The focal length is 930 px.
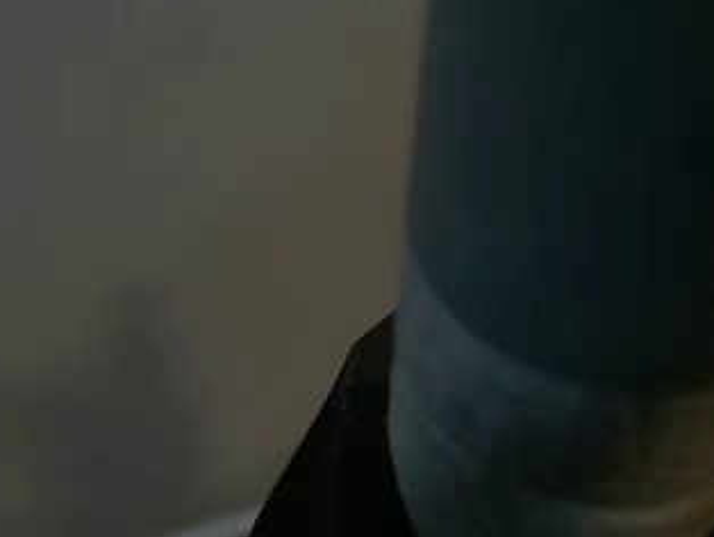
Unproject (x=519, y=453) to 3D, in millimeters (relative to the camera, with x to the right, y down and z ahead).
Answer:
(10, 11, 55)

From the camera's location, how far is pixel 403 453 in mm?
65

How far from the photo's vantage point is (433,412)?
0.059 metres

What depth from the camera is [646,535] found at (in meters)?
0.059

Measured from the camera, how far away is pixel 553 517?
5.8 cm

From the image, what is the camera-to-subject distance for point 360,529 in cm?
6.6

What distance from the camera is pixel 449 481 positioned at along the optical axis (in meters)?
0.060

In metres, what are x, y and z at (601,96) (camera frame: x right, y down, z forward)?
(0.012, -0.008, 0.043)

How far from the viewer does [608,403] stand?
5.2 centimetres

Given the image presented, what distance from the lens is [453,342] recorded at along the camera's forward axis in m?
0.054
